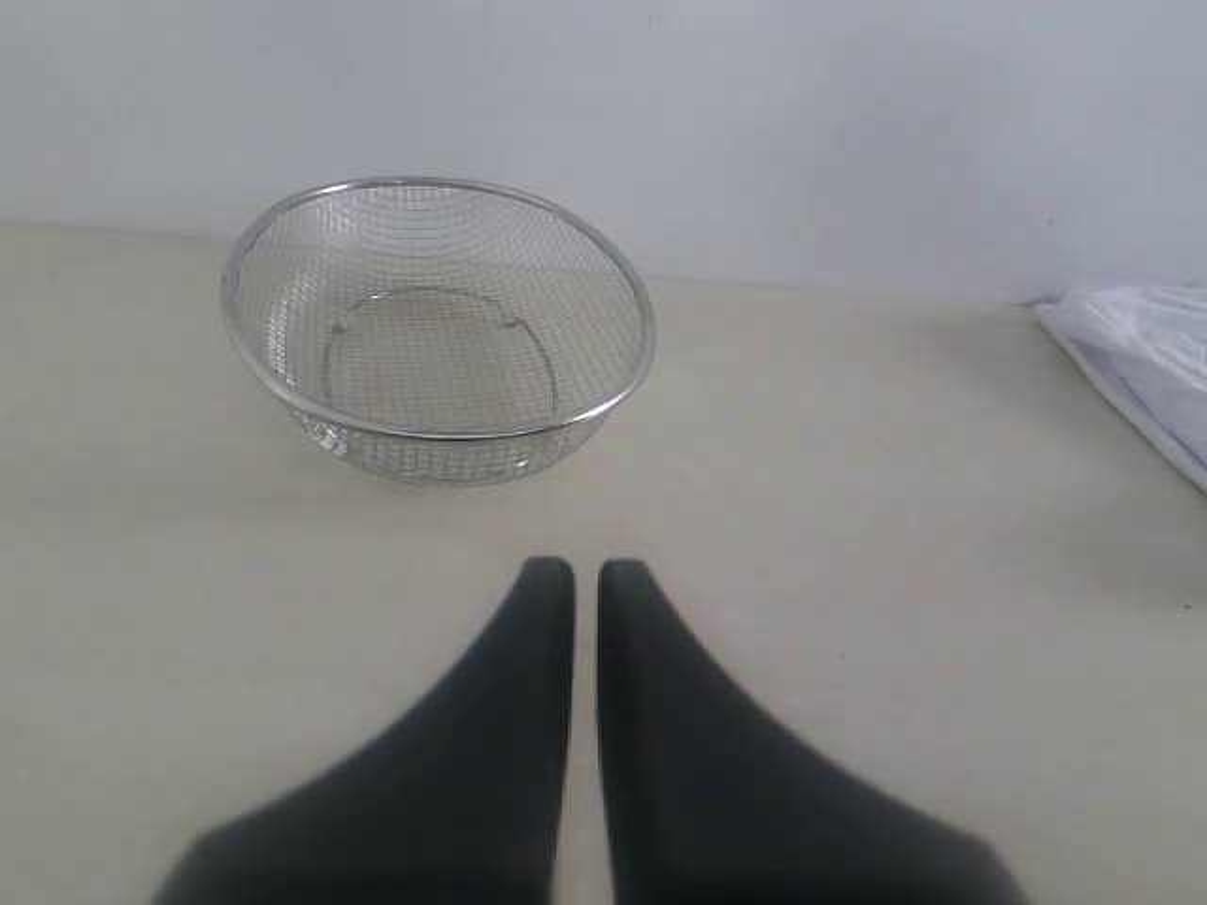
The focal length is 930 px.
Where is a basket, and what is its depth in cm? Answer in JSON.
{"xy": [449, 330], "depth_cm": 57.7}
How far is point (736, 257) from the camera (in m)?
0.681
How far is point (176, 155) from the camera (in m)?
0.632
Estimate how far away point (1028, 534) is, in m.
0.459
